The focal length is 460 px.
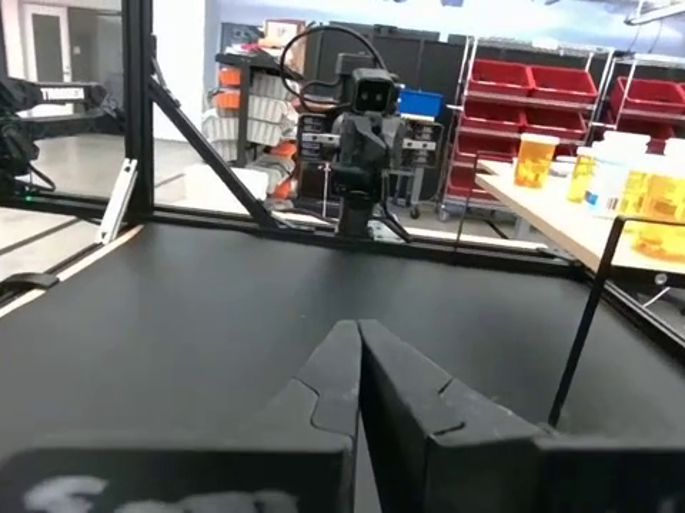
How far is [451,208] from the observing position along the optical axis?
14.377 feet

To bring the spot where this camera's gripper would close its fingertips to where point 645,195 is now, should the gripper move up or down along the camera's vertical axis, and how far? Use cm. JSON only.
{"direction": "up", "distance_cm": 7.2}

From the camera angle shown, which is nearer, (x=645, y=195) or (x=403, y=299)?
(x=645, y=195)

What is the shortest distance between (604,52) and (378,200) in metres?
4.559

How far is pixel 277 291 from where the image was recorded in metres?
0.564

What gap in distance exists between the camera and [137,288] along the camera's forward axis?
0.522 metres

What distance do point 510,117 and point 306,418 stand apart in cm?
462.2

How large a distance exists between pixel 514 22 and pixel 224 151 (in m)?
3.171

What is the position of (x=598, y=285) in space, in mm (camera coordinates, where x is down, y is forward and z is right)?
(21, 334, 178)

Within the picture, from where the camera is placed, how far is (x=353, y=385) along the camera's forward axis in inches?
2.82

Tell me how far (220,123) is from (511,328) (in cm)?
241.1

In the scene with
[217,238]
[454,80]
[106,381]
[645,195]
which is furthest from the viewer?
[454,80]

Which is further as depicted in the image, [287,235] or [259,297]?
[287,235]

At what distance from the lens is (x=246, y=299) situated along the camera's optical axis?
53.2 centimetres

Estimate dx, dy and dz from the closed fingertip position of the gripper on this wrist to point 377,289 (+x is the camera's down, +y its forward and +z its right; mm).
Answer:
(25, 501, 42)

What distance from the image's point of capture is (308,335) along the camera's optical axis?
18.73 inches

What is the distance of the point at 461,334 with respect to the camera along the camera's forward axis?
52.7 cm

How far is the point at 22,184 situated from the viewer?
0.751 meters

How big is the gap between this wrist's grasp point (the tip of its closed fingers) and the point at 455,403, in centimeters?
4.5

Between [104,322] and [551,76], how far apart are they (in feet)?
14.965

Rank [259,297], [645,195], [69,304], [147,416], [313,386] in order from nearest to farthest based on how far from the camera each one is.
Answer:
[313,386]
[147,416]
[645,195]
[69,304]
[259,297]

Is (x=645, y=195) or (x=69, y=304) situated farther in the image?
(x=69, y=304)

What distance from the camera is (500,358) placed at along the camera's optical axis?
488mm

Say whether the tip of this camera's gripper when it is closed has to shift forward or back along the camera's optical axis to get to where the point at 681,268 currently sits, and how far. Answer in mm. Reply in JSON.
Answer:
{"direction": "forward", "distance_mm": 225}

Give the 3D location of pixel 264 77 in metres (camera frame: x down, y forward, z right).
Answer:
(-1.019, 2.598, -0.446)

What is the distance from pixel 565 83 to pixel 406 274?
4234 mm

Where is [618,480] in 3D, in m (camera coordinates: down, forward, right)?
(0.017, 0.036, 0.021)
